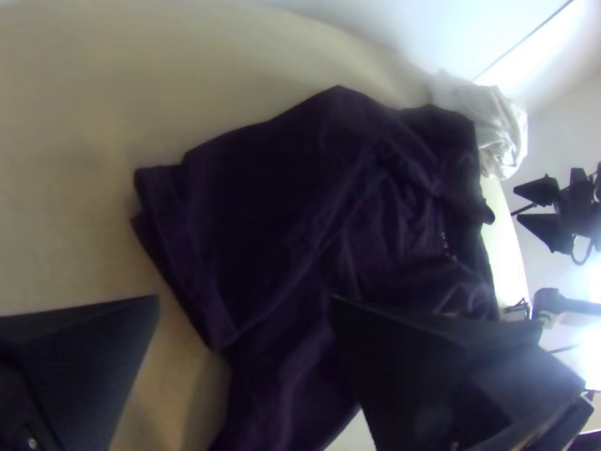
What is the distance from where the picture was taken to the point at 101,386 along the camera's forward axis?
0.053m

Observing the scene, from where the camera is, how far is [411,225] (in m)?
0.362

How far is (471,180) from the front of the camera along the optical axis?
1.349 feet

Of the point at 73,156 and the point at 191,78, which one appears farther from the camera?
the point at 191,78

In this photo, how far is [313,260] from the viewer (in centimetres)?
24.5

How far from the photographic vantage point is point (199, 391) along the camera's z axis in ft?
0.585

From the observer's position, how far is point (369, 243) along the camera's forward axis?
12.19 inches

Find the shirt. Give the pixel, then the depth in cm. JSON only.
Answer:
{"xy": [280, 209], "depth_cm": 24.4}

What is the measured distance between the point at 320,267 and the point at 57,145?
25.5 cm

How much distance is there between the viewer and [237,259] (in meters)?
0.214

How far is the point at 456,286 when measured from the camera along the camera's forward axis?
0.981 ft

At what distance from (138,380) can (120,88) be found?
0.867 feet

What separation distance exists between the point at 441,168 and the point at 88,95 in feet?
1.512

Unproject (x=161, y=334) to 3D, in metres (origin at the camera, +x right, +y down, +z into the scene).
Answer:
(-0.097, 0.079, 0.178)

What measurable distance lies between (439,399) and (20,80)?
0.382m

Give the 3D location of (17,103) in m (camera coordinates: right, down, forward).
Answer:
(-0.262, -0.125, 0.154)

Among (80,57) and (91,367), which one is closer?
(91,367)

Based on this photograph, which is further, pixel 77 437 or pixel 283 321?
pixel 283 321
